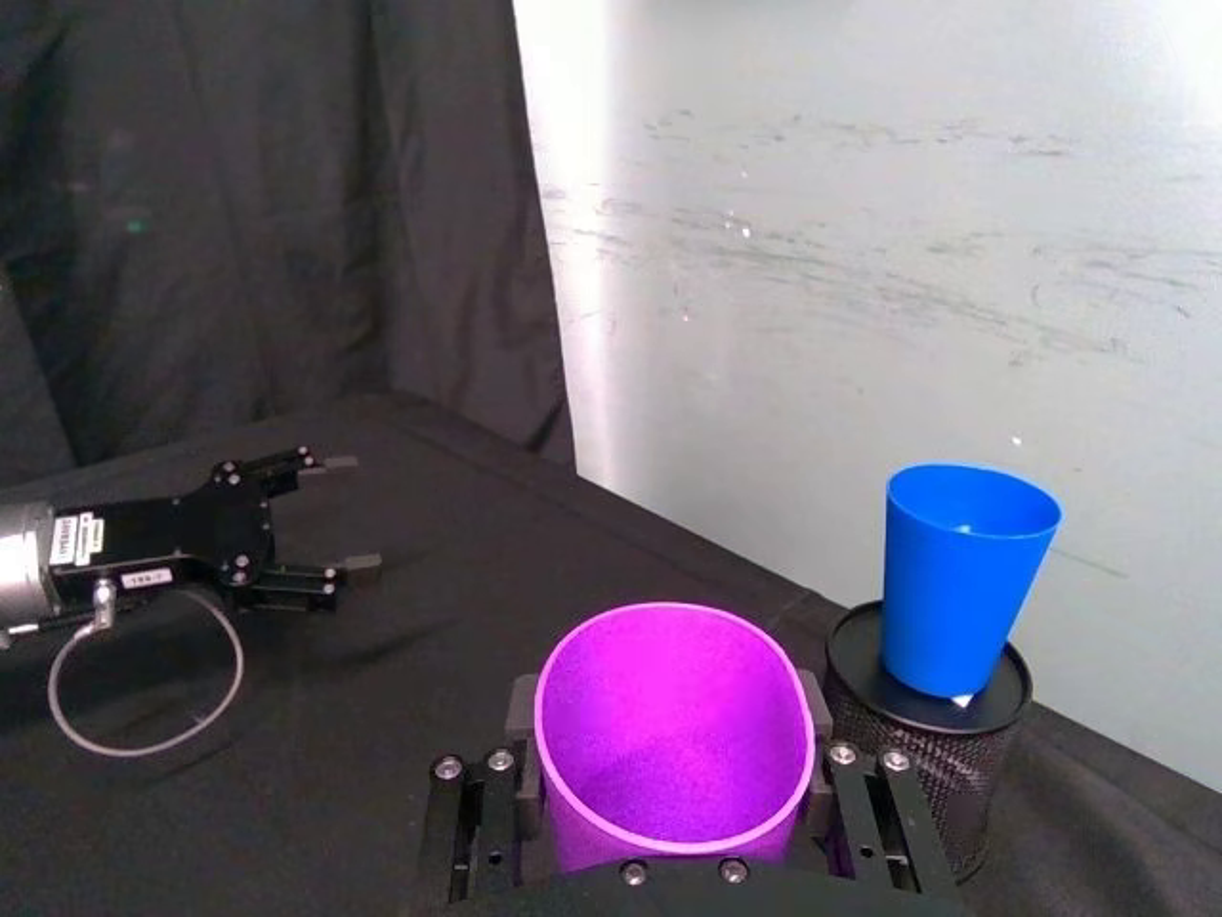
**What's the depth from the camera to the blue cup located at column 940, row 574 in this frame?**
11.0 inches

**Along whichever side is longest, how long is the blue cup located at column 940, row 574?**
3.7 inches

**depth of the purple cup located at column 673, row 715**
6.8 inches

